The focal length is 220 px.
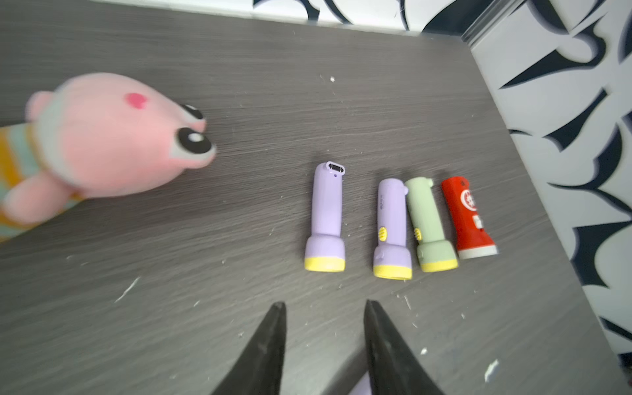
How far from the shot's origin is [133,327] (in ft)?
0.663

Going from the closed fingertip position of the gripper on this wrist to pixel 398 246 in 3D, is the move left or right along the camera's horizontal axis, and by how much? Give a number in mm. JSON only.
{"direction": "right", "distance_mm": 91}

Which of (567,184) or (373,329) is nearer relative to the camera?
(373,329)

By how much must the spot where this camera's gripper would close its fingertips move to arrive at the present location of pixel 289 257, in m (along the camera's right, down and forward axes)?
(-0.039, 0.024, 0.167)

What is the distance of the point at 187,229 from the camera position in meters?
0.238

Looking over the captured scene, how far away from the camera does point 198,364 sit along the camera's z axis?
0.209 m

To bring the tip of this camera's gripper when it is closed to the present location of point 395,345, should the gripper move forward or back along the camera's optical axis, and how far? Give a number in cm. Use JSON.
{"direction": "back", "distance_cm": 2.5}

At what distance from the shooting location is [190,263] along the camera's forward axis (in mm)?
230

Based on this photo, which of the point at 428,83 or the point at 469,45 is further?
the point at 469,45

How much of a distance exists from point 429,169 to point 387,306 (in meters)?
0.220

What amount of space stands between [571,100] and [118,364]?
78.0cm

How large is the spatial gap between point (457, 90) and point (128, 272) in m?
0.605

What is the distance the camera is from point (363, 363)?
0.254 meters

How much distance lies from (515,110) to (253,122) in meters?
0.602

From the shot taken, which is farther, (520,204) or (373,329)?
(520,204)

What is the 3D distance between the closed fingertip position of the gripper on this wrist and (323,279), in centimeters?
17.9

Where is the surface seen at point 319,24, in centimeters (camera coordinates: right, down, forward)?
(-0.5, -28.2, 40.2)

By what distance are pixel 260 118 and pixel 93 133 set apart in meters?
0.174

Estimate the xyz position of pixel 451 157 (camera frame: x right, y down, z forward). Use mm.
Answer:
(235, -55, 403)

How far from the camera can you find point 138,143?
6.85 inches

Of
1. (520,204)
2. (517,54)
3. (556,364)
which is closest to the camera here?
(556,364)

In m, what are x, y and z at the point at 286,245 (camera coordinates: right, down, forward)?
(-0.043, 0.062, 0.266)

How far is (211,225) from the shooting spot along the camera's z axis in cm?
24.6

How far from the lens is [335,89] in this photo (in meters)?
0.363

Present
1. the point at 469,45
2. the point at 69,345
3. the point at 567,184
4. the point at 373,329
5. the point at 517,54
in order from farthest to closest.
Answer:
1. the point at 469,45
2. the point at 517,54
3. the point at 567,184
4. the point at 69,345
5. the point at 373,329

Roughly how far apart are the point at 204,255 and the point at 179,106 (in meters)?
0.143

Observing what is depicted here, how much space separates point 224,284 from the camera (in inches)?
9.22
